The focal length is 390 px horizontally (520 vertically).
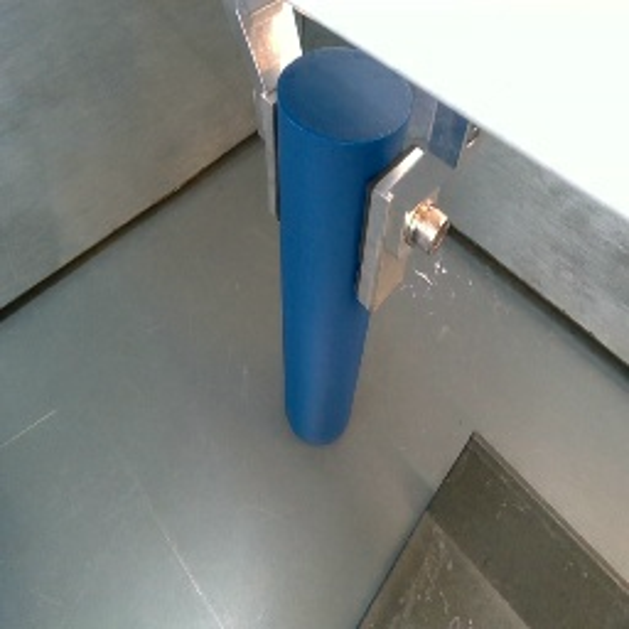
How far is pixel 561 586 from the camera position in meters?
0.170

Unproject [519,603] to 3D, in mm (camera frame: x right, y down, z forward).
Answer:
(100, 101, 179)

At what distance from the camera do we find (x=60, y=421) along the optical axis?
221 millimetres

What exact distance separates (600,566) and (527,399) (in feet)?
0.288

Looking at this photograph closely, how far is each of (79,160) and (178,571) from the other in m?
0.214

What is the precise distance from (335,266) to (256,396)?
114mm

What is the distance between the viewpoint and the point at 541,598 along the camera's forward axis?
0.174 meters

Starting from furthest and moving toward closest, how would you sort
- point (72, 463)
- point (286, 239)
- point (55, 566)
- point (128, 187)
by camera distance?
1. point (128, 187)
2. point (72, 463)
3. point (55, 566)
4. point (286, 239)

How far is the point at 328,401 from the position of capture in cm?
19.2

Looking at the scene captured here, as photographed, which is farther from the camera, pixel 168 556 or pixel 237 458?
pixel 237 458

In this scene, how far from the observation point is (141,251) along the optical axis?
0.282 metres

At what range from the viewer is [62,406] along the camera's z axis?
0.225 m

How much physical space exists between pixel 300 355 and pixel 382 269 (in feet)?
0.189

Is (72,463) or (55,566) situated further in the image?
(72,463)

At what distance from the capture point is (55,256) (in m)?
0.263

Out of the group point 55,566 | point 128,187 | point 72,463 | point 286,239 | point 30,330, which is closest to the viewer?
point 286,239

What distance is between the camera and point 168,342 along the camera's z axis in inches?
9.76

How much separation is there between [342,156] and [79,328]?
21.5 centimetres

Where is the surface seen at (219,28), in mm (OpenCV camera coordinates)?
(-72, -178, 314)

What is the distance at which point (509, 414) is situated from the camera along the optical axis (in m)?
0.234

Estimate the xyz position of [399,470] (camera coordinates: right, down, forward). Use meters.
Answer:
(0.052, 0.065, 0.216)

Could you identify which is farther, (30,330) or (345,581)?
(30,330)

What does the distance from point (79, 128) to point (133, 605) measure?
0.230m
